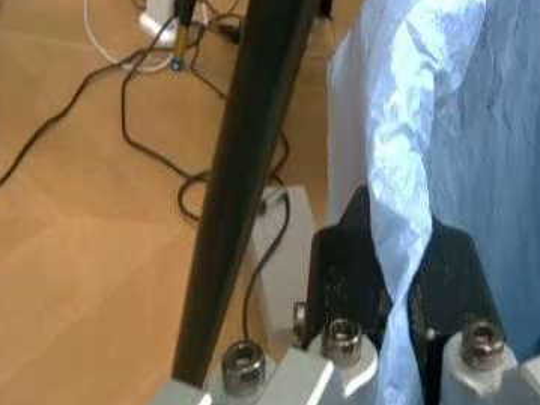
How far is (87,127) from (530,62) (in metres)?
0.989

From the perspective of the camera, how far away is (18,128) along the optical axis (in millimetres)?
983

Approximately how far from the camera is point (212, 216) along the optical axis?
41.8 cm

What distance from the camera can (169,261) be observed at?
0.893 metres

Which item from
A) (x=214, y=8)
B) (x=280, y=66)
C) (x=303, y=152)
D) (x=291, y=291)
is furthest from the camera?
(x=214, y=8)

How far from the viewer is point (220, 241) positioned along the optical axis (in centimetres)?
42.8

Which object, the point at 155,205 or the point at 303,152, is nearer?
the point at 155,205

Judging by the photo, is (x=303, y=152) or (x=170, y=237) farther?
(x=303, y=152)

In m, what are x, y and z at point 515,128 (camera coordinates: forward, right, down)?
(0.151, 0.081, -0.018)

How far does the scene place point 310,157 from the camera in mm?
1127

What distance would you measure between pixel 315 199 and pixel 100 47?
551mm

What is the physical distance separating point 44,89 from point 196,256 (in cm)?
74.8

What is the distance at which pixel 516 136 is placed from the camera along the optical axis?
152mm

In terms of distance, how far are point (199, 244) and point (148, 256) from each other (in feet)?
1.561

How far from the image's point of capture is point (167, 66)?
3.892ft

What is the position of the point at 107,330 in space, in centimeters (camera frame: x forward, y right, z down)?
(79.8, -24.7, 15.0)

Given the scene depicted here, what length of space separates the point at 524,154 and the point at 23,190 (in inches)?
35.74

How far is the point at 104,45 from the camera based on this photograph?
117.2 cm

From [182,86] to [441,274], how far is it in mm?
1106

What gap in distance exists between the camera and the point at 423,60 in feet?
0.305

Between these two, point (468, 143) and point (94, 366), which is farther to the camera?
point (94, 366)

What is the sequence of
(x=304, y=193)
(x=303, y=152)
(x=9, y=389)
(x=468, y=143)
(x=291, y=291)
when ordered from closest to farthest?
(x=468, y=143) < (x=9, y=389) < (x=291, y=291) < (x=304, y=193) < (x=303, y=152)

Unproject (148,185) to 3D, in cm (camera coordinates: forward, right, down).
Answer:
(97.6, -22.6, -2.3)
